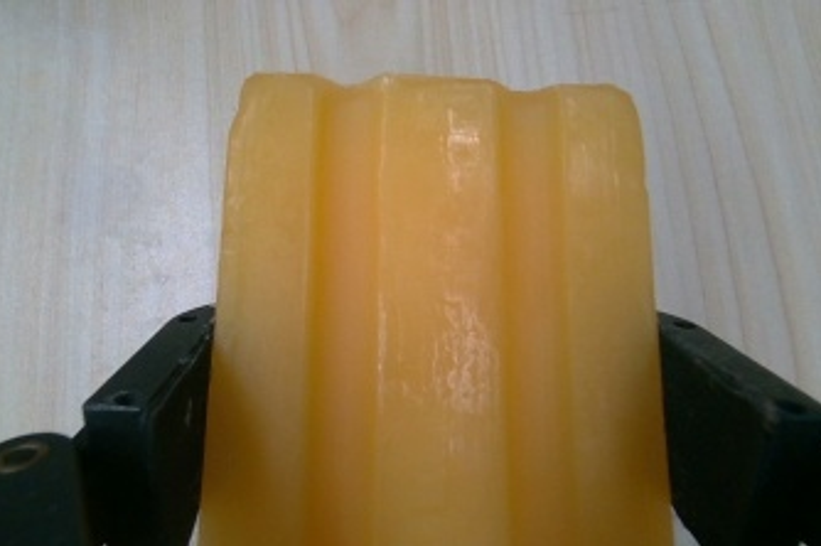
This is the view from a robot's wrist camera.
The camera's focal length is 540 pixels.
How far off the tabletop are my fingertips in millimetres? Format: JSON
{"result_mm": 57}
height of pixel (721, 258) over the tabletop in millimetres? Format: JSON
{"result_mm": 0}
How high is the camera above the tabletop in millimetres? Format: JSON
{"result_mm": 169}
